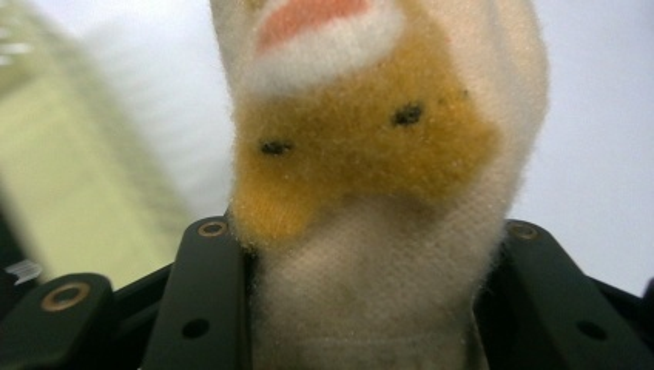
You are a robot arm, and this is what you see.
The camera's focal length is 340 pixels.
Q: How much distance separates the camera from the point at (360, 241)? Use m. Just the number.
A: 0.064
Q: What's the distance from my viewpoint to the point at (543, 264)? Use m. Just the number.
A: 0.066
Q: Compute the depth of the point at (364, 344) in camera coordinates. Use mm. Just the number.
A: 70
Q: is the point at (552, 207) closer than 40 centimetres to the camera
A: Yes.
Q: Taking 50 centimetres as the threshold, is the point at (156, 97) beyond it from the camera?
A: No.
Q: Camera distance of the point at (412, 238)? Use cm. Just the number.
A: 6.3
